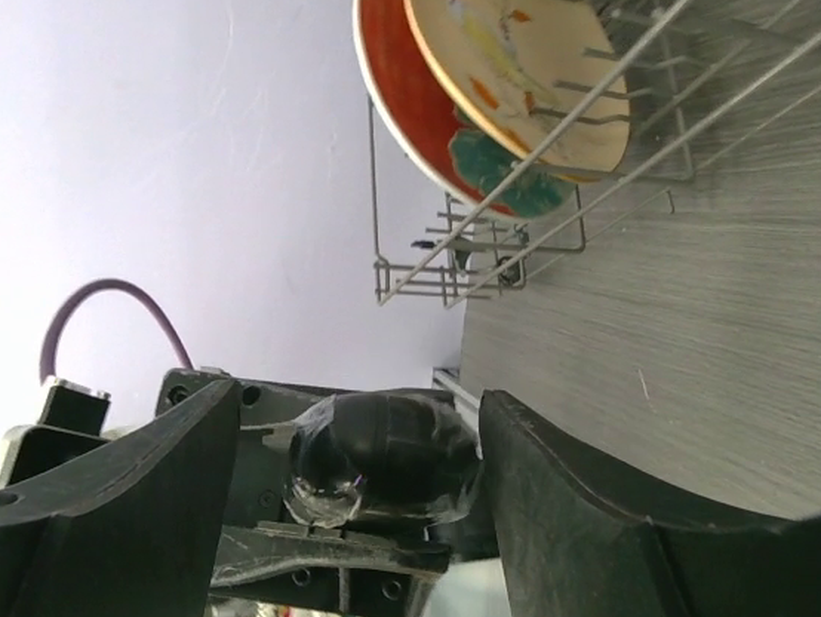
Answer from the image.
the case at (389, 456) how wide
A: 0.2 inches
B: 1.0 inches
C: 0.5 inches
-> B
What's the physical length of the case at (389, 456)?
A: 1.0 inches
B: 1.6 inches
-> B
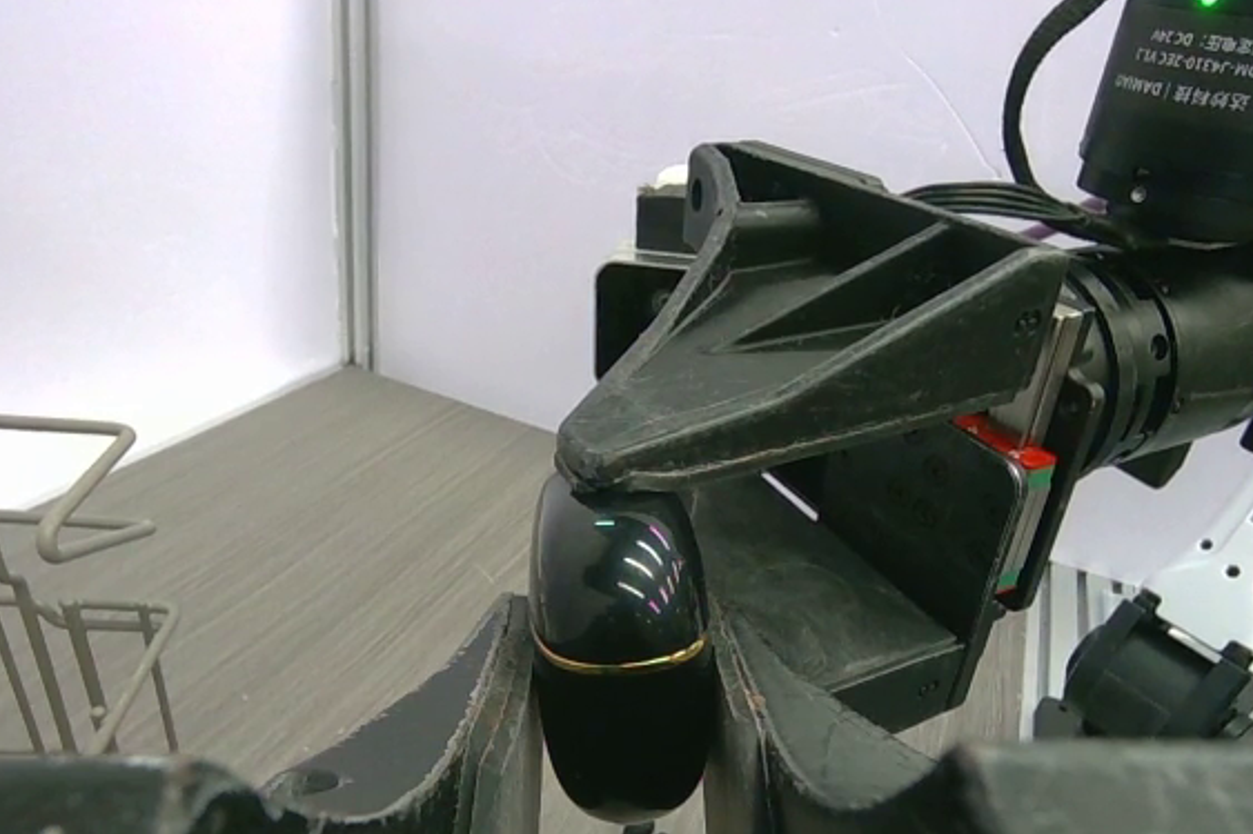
the charging case at (619, 641) how wide
In inches, please.
-> 0.8 inches.
